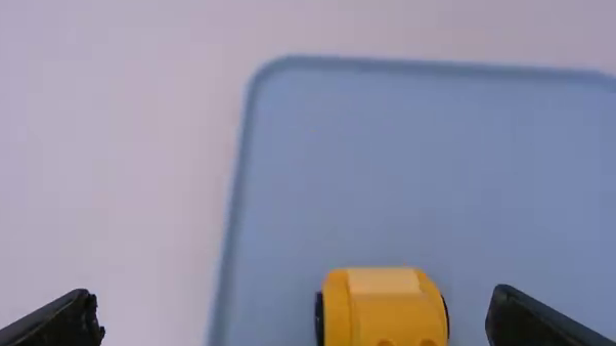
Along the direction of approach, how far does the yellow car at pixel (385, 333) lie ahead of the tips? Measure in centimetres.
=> Approximately 4.1 cm
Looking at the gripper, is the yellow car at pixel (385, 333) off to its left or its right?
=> Right
